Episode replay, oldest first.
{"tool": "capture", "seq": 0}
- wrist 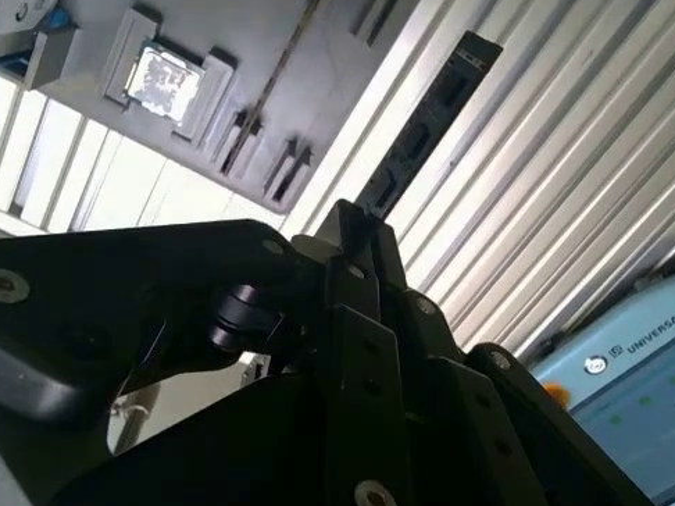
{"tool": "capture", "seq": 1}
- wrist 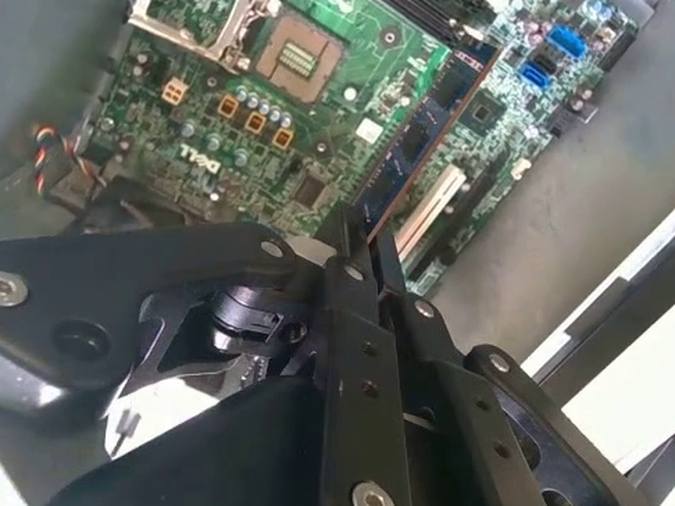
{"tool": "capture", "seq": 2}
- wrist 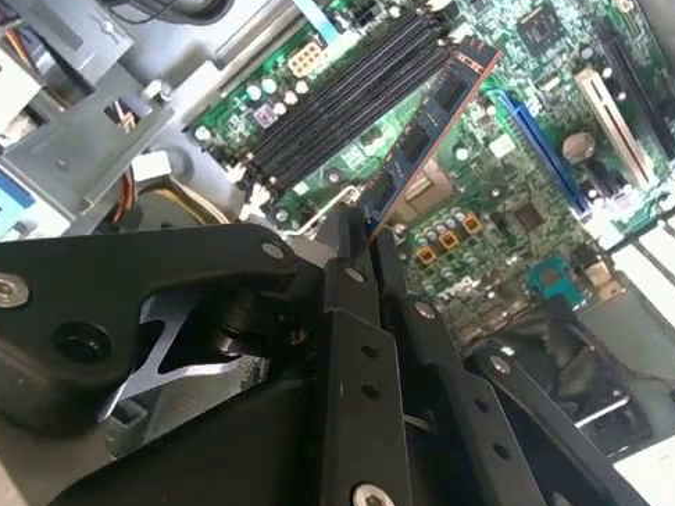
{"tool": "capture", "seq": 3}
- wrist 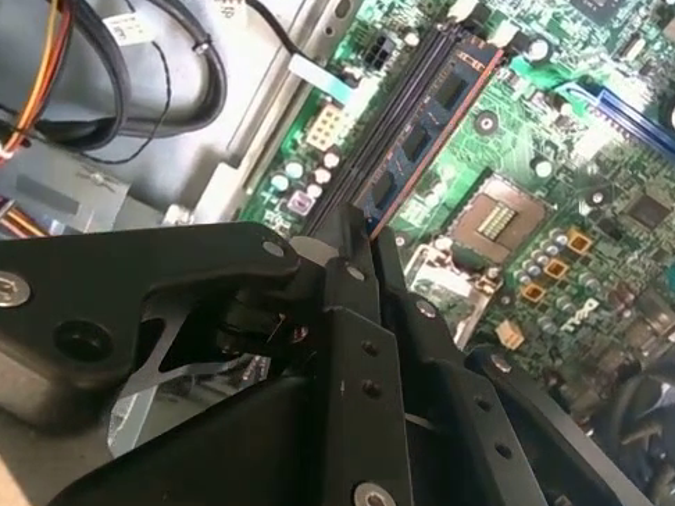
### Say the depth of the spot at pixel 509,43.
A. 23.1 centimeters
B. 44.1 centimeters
A

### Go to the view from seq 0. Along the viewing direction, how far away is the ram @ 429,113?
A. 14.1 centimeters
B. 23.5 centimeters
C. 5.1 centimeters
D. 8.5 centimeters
A

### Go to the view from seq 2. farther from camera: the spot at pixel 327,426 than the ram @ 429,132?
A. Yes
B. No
B

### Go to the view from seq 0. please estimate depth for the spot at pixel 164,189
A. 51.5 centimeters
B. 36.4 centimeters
B

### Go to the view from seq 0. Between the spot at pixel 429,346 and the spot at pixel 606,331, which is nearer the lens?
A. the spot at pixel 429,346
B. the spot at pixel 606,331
A

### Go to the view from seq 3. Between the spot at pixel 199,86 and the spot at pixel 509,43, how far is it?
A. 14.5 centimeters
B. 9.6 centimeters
A

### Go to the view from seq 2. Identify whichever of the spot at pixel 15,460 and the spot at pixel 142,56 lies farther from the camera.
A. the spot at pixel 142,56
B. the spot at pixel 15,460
A

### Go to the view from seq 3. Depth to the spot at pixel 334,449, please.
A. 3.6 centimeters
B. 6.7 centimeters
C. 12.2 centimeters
B

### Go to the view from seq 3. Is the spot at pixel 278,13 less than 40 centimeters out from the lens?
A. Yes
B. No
A

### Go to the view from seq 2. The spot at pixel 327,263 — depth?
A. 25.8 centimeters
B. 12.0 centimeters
B

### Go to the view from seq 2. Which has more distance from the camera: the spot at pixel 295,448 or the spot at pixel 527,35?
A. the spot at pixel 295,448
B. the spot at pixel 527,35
B

